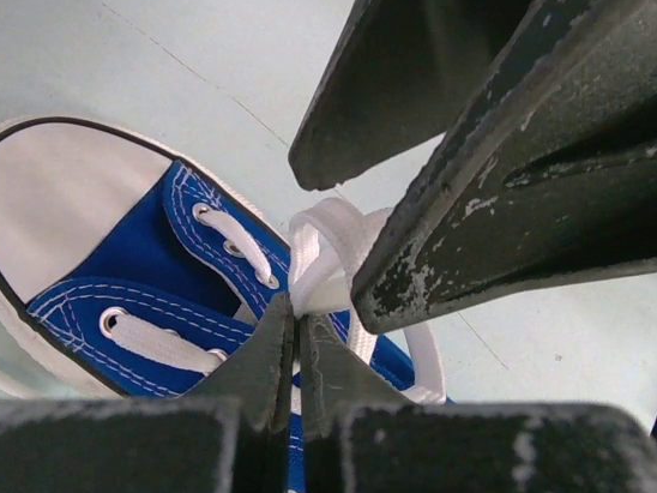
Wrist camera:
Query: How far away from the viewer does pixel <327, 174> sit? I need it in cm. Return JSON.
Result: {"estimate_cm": 13.5}
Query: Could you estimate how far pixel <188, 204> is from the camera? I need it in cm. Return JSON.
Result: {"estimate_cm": 17.9}
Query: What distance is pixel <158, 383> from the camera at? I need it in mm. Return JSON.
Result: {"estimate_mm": 154}
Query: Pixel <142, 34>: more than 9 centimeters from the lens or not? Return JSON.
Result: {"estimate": true}
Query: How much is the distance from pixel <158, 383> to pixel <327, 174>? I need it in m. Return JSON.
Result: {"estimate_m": 0.081}
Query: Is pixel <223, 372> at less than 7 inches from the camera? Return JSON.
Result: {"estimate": true}
